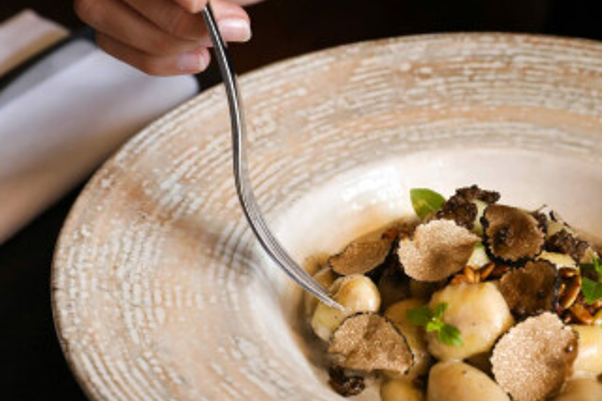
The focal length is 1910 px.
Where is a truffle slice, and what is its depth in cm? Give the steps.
Pixel: (535, 358)
Opposite edges: (508, 392), (563, 322)
Size in the image = √((563 - 508)² + (392 - 322)²) = 89 px
Actual size ≈ 2.8 cm
Depth = focal length · actual size / size in the image = 1910 · 2.8 / 89 = 60.1 cm
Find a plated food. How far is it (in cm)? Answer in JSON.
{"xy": [488, 317], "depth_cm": 61.1}
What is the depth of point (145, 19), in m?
0.69
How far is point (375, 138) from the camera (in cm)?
70.2
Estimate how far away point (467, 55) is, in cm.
72.7
